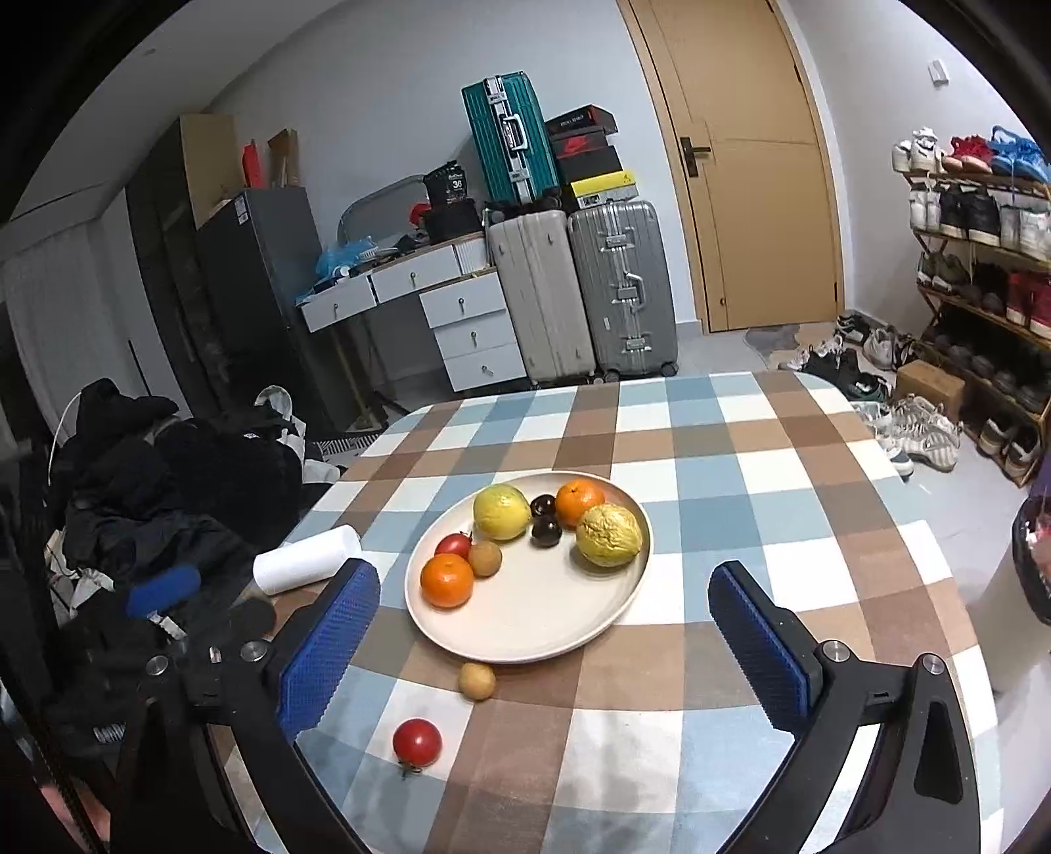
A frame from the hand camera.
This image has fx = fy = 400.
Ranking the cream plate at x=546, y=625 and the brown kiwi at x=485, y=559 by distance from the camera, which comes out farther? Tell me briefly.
That would be the brown kiwi.
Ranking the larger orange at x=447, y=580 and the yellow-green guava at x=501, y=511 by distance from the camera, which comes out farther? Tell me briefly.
That would be the yellow-green guava.
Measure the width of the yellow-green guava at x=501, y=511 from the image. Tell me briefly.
Best guess: 4.8 centimetres.
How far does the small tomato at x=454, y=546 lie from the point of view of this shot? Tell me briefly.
Somewhere near 32.5 centimetres.
